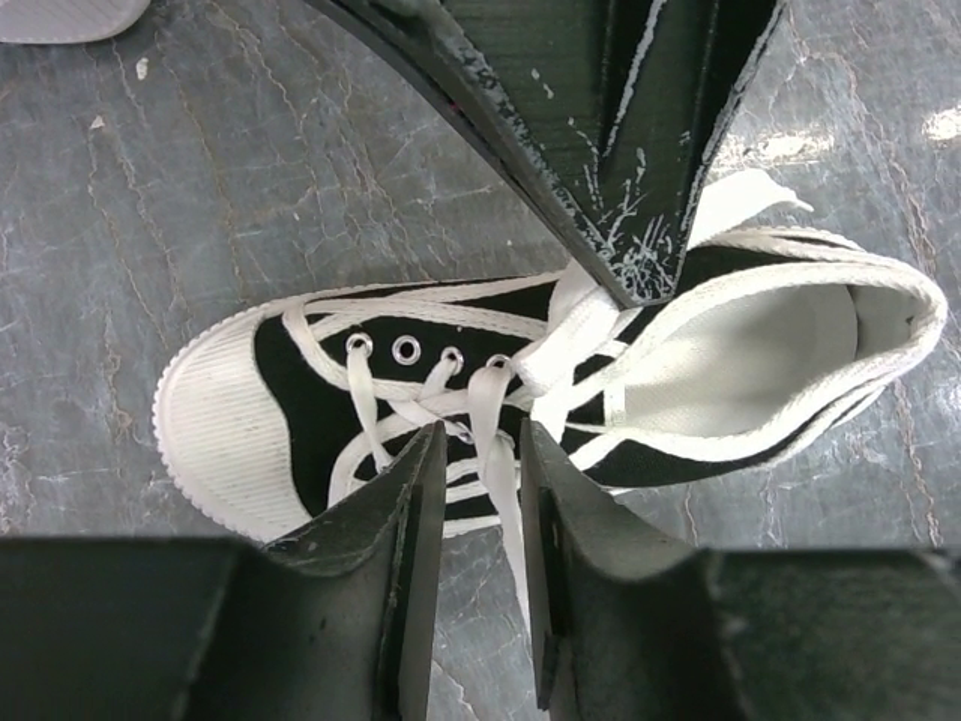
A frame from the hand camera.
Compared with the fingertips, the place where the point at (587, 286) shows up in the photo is higher.
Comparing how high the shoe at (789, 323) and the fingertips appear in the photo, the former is higher.
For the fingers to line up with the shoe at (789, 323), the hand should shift 10.0 cm right.
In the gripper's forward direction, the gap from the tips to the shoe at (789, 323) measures 5.1 cm.
